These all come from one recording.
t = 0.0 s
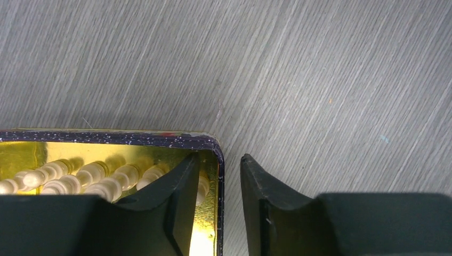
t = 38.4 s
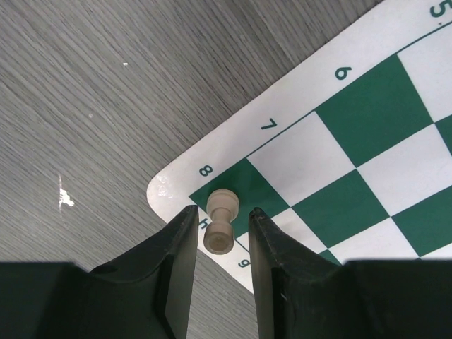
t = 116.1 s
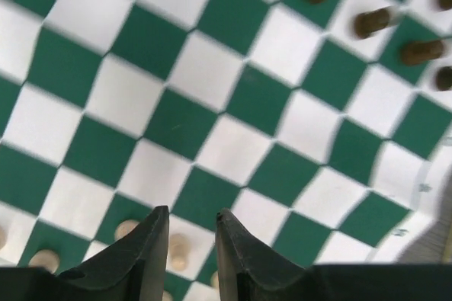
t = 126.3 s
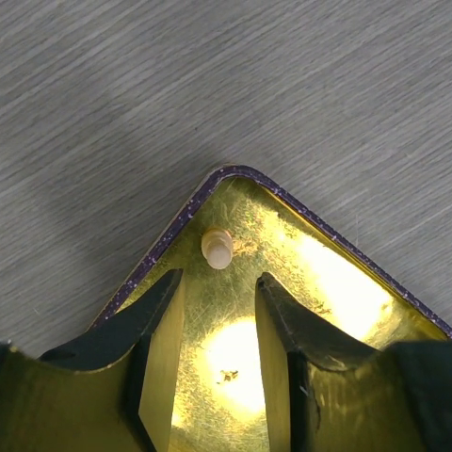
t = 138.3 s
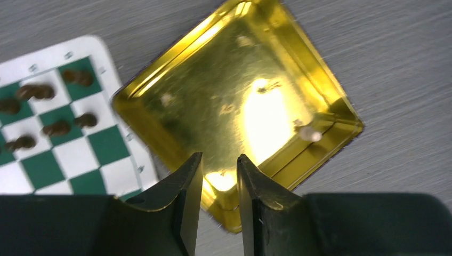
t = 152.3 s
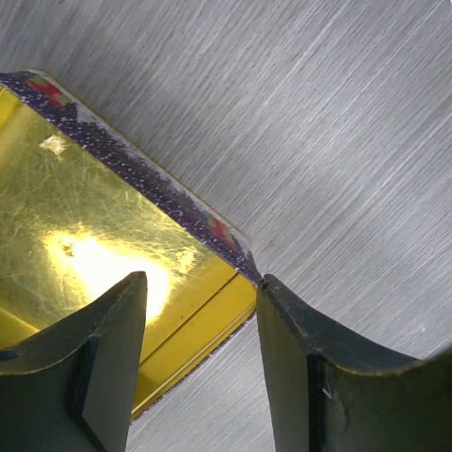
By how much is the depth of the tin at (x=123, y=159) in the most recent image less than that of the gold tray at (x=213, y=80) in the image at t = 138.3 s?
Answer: 2.5 inches
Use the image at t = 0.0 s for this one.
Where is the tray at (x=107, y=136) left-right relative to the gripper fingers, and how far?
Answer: 3.1 inches left
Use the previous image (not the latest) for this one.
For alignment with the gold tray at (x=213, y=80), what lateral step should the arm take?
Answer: 0.3 inches left
